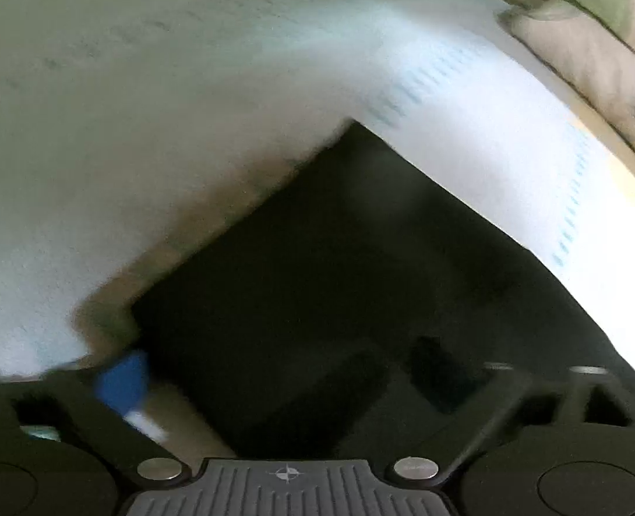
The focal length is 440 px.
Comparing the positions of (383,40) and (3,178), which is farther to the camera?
(383,40)

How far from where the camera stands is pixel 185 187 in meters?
0.187

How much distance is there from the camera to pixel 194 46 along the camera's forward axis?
0.777 feet

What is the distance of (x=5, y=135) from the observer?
0.161 m

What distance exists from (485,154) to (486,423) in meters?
0.263

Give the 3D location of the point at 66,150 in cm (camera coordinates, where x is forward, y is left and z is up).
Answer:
(17.1, 11.6, 5.0)

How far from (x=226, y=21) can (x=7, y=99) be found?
0.518 ft

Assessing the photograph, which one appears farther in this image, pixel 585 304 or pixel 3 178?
pixel 585 304

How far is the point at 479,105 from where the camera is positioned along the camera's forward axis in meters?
0.331

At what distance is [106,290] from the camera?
15.2 cm

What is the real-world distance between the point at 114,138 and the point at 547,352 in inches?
9.02

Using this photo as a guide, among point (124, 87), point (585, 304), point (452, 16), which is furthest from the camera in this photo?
point (452, 16)

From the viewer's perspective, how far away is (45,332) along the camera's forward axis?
0.134 m

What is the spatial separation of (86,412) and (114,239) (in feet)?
0.347

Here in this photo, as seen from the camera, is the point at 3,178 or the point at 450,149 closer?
the point at 3,178

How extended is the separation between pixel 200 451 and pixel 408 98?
0.261 metres

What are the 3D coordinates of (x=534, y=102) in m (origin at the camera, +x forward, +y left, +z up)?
(0.390, -0.232, 0.159)

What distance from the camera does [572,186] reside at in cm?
33.3

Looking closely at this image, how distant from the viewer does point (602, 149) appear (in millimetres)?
414

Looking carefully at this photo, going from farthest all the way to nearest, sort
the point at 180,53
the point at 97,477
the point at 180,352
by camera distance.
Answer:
the point at 180,53 → the point at 180,352 → the point at 97,477

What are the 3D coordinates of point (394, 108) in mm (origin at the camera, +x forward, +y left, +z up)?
(277, -53, 101)

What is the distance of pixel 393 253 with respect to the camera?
18.4 centimetres

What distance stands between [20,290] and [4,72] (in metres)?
0.136
